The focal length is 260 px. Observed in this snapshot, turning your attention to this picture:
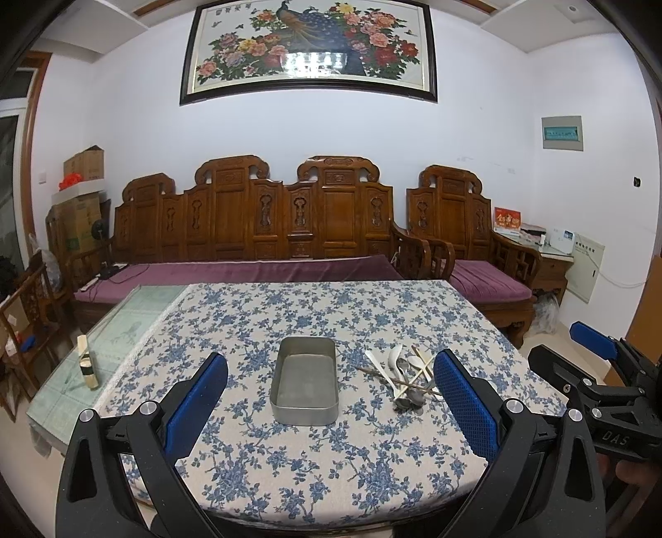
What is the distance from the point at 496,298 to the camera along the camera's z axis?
3.668 ft

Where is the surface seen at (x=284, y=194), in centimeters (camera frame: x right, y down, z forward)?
(-29.2, -55.4, 153.3)

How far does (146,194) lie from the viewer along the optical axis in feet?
4.731

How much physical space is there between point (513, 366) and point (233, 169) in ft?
5.749

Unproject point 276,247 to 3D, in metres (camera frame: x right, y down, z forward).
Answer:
(-0.343, -0.215, 1.575)

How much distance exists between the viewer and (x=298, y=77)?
4.163ft

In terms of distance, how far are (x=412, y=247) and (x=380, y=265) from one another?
0.286m

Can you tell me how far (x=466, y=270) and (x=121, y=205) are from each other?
99.93 inches

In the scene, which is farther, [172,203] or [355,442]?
[172,203]

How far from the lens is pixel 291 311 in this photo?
2.578 ft

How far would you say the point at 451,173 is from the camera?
1534 mm

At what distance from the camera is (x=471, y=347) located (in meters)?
0.605

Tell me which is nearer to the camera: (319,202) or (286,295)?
(286,295)

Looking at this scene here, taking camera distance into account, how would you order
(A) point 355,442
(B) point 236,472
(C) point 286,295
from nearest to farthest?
(B) point 236,472, (A) point 355,442, (C) point 286,295

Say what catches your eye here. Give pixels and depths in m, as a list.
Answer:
- empty metal tin (305, 383): 0.508 m
- bench (276, 271): 1.383 m

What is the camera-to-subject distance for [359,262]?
153.0 centimetres

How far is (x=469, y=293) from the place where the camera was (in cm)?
112.5

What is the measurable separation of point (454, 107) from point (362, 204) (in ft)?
3.488
